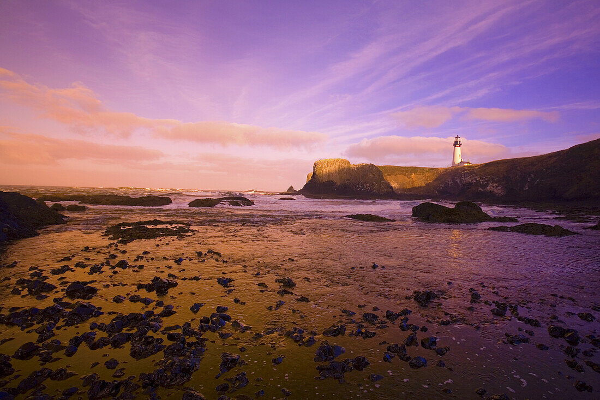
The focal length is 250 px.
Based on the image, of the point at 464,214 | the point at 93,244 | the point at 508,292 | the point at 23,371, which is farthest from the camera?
the point at 464,214

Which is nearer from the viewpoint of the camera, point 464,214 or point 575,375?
point 575,375

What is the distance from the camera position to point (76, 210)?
30000mm

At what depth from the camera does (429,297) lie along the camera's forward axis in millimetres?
6992

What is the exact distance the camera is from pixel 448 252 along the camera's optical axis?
41.7ft

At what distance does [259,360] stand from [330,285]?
408 centimetres

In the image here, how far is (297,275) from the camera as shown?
8977mm

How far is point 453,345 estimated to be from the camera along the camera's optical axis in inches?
189

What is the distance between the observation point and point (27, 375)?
3811 millimetres

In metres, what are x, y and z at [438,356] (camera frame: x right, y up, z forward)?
(2.43, -2.74, 4.47)

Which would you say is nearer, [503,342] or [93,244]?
[503,342]

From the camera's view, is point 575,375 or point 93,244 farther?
point 93,244

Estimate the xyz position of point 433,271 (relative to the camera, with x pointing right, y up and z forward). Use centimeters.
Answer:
(509, -272, 968)

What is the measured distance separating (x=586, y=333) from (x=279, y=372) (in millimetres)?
6502

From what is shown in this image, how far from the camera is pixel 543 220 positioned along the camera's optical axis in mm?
26500

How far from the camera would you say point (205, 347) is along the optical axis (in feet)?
15.1

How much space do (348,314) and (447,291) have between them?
145 inches

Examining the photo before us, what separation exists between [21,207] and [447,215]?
126ft

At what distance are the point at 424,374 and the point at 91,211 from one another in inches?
1478

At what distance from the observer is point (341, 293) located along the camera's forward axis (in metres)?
7.30

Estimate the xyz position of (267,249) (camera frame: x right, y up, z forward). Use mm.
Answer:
(-1672, -2488, 12906)

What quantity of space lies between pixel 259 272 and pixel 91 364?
17.8 ft

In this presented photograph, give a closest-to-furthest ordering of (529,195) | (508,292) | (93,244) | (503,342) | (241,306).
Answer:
1. (503,342)
2. (241,306)
3. (508,292)
4. (93,244)
5. (529,195)
